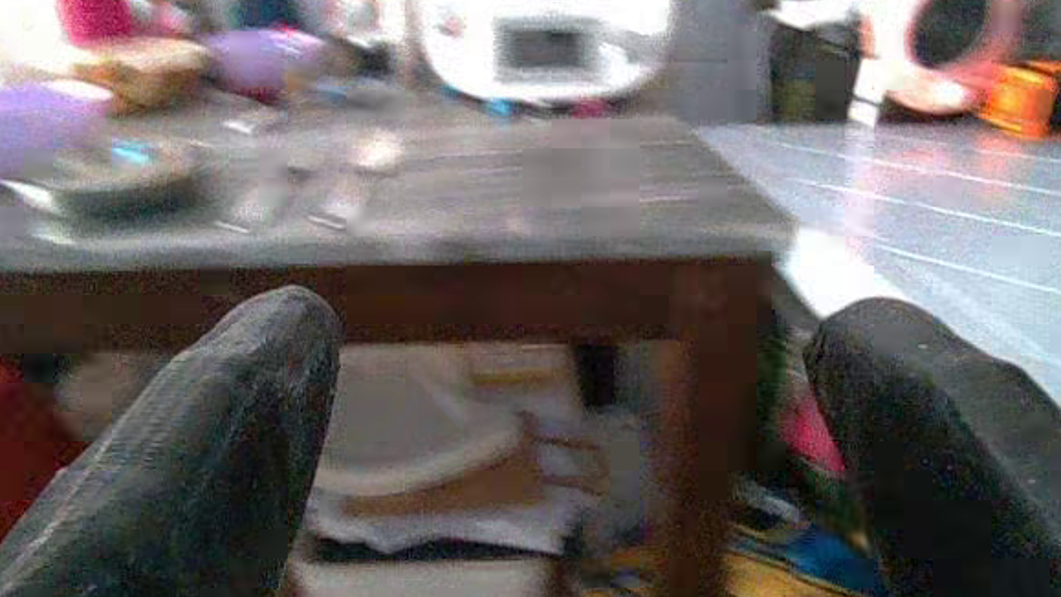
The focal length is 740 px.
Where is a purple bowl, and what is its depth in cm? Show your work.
Pixel: (251, 57)
Endpoints: (215, 64), (314, 64)
Size in pixels = 314 - 215 = 99 px
Real size ≈ 11.5 cm
Distance = focal length · real size / size in pixels = 740 · 11.5 / 99 = 86.0 cm
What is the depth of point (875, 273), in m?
0.408
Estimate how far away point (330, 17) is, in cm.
100.2
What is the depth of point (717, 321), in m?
0.518
